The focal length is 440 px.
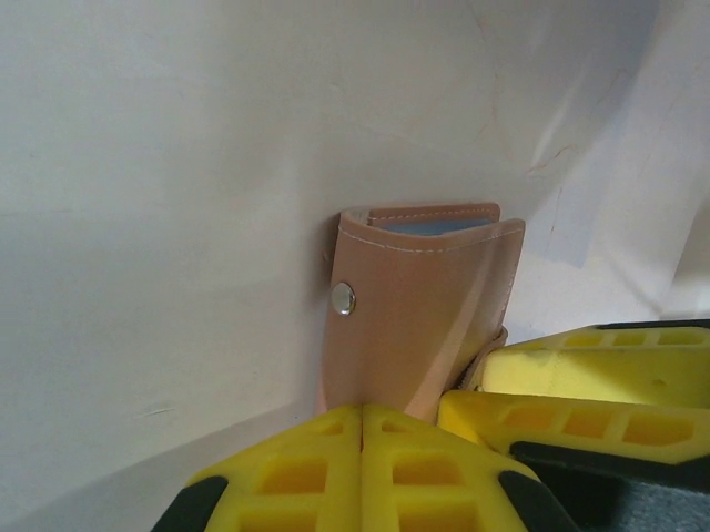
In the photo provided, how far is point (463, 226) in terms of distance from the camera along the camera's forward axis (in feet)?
0.410

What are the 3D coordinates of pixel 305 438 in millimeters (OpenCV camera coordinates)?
(-9, 30, 75)

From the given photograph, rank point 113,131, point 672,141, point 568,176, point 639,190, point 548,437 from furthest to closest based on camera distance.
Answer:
point 672,141
point 639,190
point 568,176
point 548,437
point 113,131

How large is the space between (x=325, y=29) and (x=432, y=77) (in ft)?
0.114

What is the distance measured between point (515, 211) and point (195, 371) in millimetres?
123

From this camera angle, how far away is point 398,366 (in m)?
0.095

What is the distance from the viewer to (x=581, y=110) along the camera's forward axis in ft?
0.576

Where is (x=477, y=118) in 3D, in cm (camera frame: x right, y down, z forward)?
(3.5, -4.2, 12.3)

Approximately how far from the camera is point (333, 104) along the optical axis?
0.282 feet

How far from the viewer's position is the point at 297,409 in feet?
0.345

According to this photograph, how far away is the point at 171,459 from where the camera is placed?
83 mm

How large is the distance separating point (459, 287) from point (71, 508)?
8.6cm

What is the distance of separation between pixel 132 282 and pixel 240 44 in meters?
0.042

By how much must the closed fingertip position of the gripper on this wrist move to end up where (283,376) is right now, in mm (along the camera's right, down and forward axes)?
(-18, -10, 5)

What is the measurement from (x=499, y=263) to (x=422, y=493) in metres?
0.074

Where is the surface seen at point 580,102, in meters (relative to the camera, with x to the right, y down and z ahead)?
(0.090, -0.065, 0.172)

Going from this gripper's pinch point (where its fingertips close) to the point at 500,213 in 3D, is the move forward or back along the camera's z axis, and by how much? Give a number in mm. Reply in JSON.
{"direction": "forward", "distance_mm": 57}

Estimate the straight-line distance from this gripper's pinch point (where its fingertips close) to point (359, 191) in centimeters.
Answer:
5.2

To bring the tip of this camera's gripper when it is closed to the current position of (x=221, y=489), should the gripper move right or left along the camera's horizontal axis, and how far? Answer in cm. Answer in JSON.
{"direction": "left", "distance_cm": 2.0}

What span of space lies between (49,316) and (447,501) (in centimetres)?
6.1

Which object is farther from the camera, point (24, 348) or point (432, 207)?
point (432, 207)

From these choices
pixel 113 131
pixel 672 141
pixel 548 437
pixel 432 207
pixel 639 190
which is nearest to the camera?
pixel 113 131

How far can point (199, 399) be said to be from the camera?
84mm

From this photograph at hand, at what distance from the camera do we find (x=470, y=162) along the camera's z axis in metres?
0.128

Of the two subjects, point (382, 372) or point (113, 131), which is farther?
point (382, 372)

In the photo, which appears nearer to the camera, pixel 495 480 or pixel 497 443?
pixel 495 480

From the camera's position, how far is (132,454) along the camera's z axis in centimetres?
7.7
